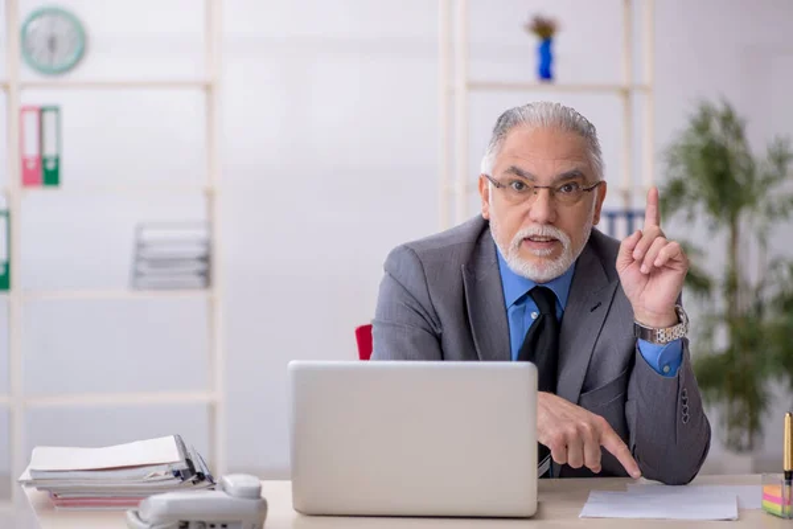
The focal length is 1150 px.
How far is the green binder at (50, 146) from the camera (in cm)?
454.7
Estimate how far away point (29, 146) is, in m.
4.543
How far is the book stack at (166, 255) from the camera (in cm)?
462.9
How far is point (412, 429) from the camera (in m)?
1.670
